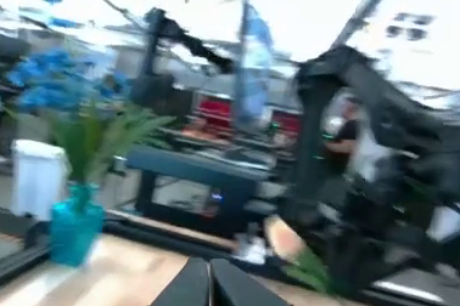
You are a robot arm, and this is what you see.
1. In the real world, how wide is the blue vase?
7.7 cm
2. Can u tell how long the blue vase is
13.3 cm
